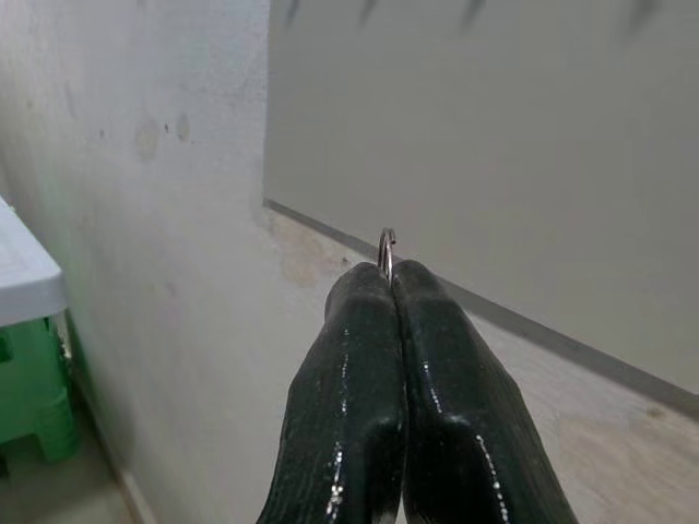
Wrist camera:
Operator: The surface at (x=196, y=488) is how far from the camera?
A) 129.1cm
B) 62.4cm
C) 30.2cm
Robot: B
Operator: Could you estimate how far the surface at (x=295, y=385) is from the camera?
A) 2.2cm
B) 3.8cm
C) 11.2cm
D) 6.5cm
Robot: D
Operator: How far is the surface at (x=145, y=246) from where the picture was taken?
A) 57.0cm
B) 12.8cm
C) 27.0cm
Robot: A
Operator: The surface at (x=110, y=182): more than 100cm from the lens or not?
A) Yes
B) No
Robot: B
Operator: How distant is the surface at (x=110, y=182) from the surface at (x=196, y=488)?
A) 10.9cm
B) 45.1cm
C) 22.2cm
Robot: B
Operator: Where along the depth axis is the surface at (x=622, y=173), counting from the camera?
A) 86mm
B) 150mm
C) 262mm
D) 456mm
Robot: B
